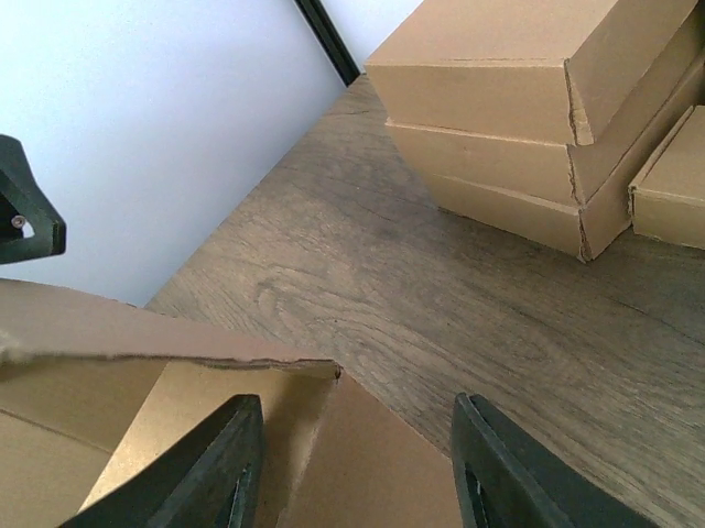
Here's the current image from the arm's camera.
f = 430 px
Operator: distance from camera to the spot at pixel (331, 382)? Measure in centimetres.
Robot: 10.5
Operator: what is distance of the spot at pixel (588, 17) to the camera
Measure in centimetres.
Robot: 25.2
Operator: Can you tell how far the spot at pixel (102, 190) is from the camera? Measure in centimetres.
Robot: 67.2
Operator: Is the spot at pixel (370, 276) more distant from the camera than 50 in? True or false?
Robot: false
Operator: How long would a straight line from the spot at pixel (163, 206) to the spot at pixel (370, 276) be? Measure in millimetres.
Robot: 442
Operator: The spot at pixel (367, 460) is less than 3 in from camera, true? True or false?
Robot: false
